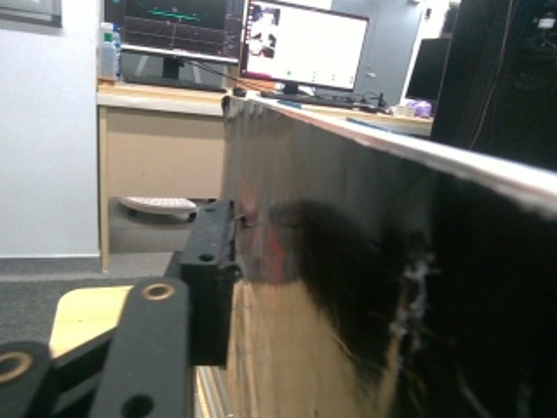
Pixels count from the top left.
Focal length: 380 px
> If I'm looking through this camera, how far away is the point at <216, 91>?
Roughly 161.4cm from the viewpoint.
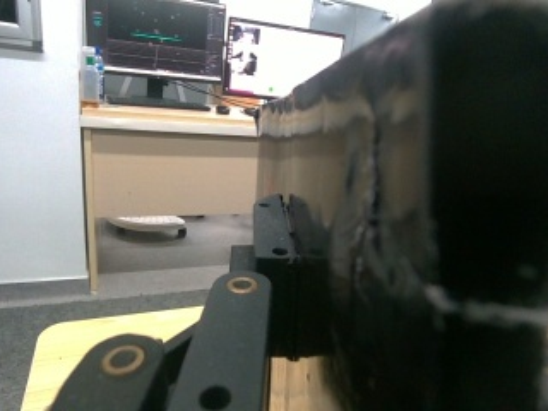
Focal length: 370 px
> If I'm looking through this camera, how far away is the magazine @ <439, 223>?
Roughly 4.3cm from the viewpoint.
